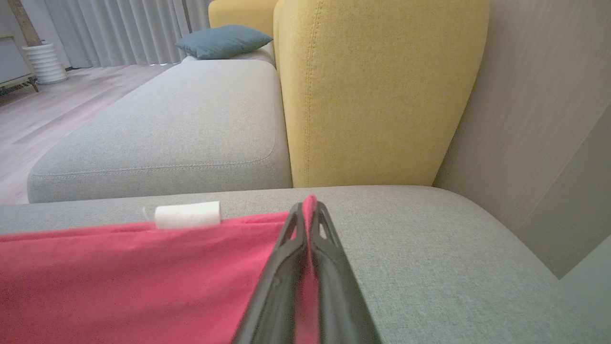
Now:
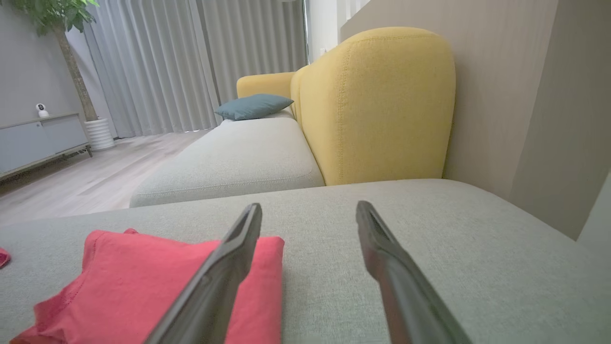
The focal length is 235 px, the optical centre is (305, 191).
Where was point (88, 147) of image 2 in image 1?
[32, 79]
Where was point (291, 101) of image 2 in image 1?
[269, 39]
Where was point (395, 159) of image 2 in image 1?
[380, 153]
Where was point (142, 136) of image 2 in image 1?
[100, 67]
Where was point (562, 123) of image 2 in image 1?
out of view
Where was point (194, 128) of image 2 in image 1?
[160, 61]
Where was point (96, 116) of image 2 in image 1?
[40, 40]
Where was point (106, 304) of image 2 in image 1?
out of view
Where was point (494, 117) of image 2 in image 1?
[530, 114]
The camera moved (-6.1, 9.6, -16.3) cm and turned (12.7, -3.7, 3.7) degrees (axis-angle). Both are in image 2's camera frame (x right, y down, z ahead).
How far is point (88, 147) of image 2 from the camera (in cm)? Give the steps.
In image 1: (32, 79)
Lens distortion: too large to triangulate
Depth: about 258.3 cm
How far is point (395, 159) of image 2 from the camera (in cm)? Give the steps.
In image 1: (380, 153)
Lens distortion: small
Without the rotation = (380, 153) rotated by (-12.7, 3.7, -3.7) degrees = (395, 200)
Parallax in y = 200 - 159 = 41 px
Pixels from centre = 200 - 191 = 9 px
Depth = (focal length * move down - pixels from centre * move ahead) / parallax = (235 * 9.6 - 9 * (-16.3)) / 41 = (2256 - (-146.7)) / 41 = 2402.7 / 41 = 58.6 cm
